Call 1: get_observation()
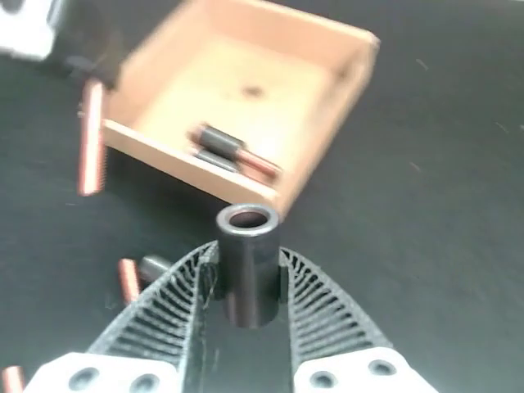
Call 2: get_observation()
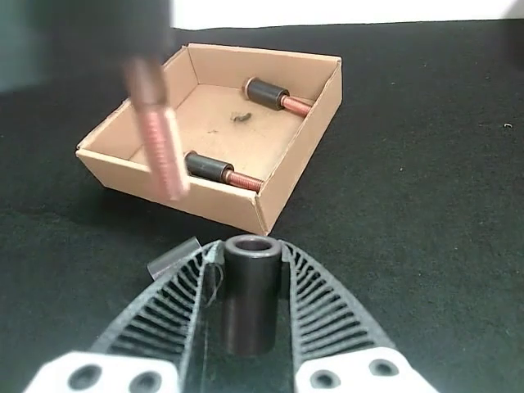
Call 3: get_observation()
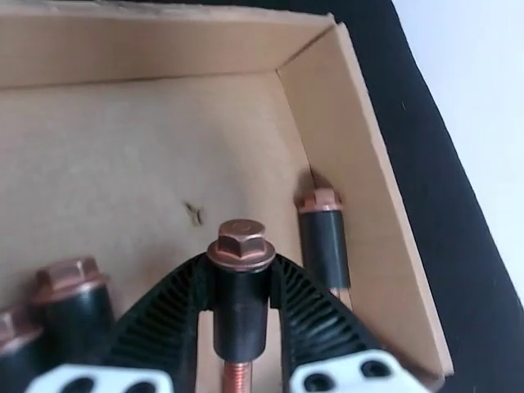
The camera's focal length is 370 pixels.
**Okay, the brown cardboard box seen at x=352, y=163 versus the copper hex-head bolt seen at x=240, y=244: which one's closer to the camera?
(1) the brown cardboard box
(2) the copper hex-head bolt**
2

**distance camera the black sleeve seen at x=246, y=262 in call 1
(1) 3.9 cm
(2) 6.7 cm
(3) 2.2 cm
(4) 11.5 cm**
4

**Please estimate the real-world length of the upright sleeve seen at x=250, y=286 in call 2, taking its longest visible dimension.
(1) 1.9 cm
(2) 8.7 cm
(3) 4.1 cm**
3

